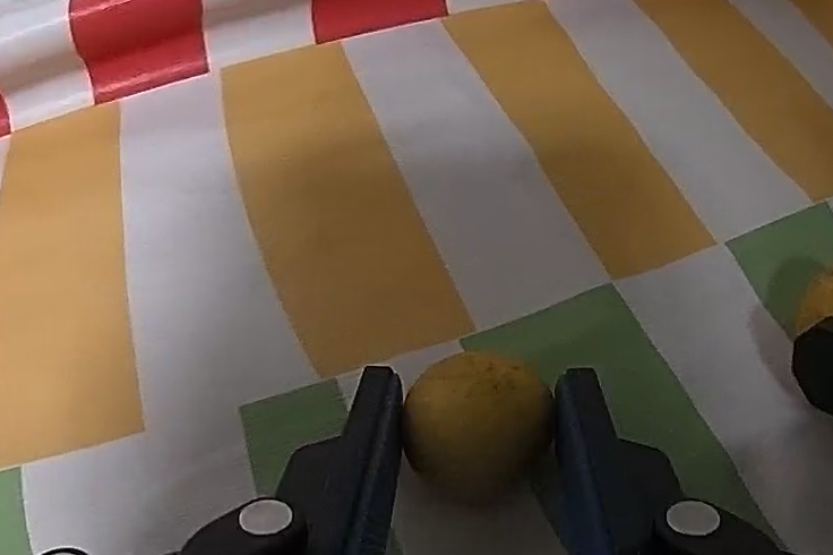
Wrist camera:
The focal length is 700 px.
**For the round brownish-green fruit at (475, 415), is its width over 4.3 centimeters? Reply YES or NO.**
NO

